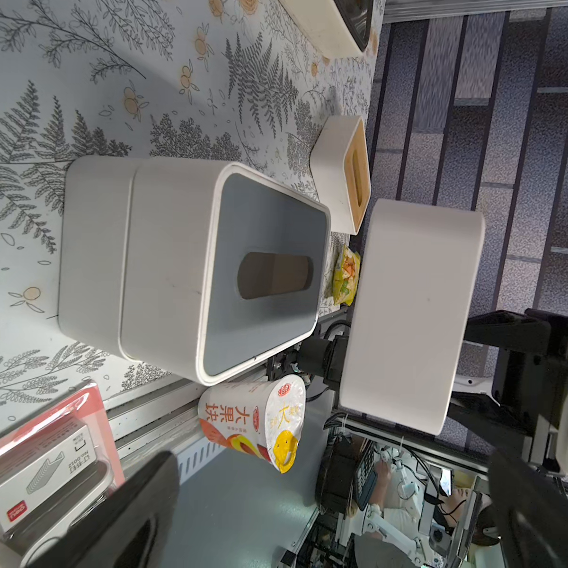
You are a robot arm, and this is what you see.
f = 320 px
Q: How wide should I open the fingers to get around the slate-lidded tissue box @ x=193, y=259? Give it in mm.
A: Approximately 113mm.
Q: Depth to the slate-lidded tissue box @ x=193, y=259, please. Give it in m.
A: 0.170m, roughly.
